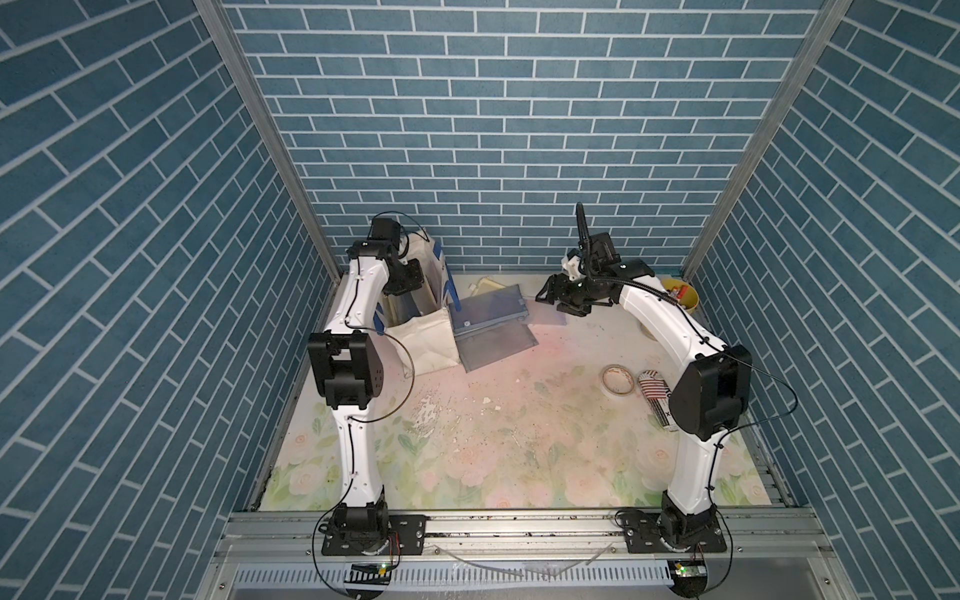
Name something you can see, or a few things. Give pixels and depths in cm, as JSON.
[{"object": "aluminium front rail", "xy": [595, 537], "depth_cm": 76.8}]
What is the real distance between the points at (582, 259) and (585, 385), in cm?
38.8
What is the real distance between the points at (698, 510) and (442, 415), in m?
0.571
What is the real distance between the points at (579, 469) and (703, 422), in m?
0.394
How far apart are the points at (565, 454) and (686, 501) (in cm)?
28.2
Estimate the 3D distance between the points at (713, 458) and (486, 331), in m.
0.646
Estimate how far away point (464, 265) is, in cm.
125.4
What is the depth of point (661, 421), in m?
0.888
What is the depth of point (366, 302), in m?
0.630
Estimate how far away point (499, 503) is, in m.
0.794
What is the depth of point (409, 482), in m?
0.822
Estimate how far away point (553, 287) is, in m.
0.814
